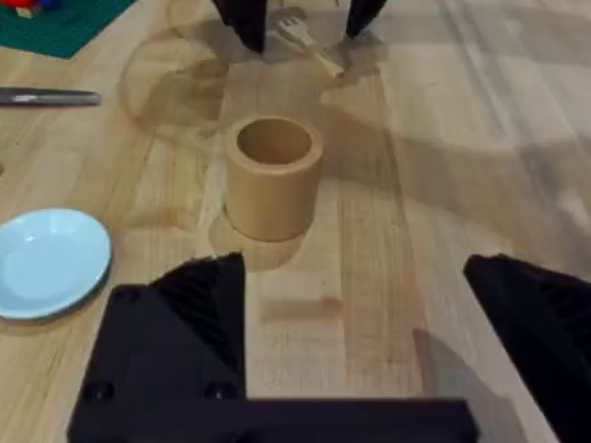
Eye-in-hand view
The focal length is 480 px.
Comparing pixel (56,93) and pixel (411,341), the more distant object is pixel (56,93).
Checking pixel (462,116) against pixel (39,331), the one with less depth is pixel (39,331).
Out of pixel (61,250) and pixel (120,99), closest to the camera is pixel (61,250).
The range from the camera to pixel (457,256) is 30.8 centimetres.
Pixel (462,116) lies at a distance from pixel (120,99) of about 28.1 centimetres.
From pixel (411,341) to pixel (39,331) it is 19.9 centimetres.
distance from pixel (61,250) to pixel (457,256) is roughly 24.0 centimetres
